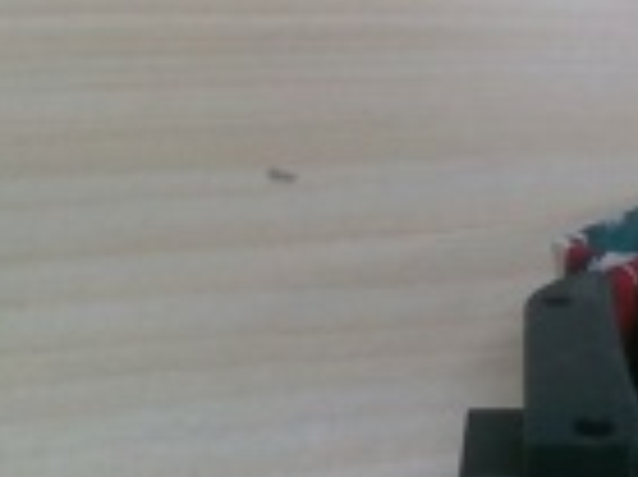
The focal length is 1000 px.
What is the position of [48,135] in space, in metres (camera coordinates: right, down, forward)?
(-0.041, -0.016, 0.170)

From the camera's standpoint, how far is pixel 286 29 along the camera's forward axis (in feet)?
0.600

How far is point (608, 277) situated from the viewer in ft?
0.398

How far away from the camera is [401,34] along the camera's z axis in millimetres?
182

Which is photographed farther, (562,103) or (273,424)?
(562,103)

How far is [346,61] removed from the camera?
179 millimetres

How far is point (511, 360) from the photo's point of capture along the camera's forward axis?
14.7 cm

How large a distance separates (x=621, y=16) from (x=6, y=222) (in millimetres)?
113

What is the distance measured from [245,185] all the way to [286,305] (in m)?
0.023

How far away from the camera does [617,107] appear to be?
0.173 m

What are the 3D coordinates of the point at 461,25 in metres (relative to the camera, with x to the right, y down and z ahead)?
(0.027, -0.039, 0.184)

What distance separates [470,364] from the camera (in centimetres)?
14.7

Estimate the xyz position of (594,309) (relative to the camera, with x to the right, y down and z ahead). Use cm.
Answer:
(3.0, 0.8, 10.5)

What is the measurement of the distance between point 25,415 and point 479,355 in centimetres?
6.3

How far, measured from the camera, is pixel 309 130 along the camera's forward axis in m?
0.171

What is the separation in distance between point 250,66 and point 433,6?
0.036 m

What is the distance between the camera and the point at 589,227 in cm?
15.9
